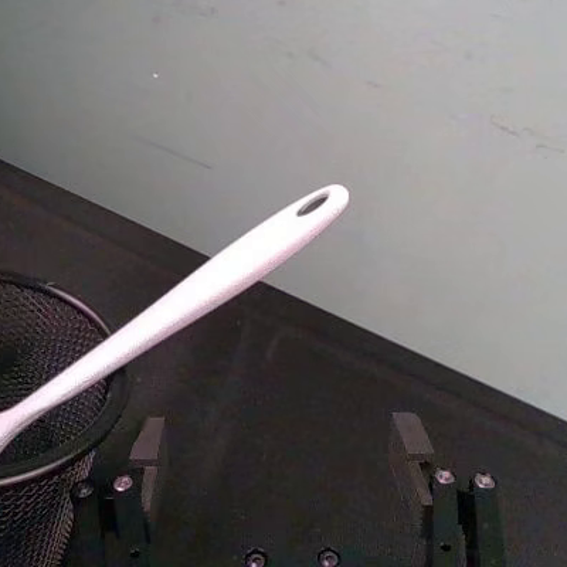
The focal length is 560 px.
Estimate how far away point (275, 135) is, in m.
0.72
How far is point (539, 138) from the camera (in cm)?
62.7
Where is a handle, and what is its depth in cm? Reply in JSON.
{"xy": [236, 268], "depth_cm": 16.3}
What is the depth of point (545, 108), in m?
0.61
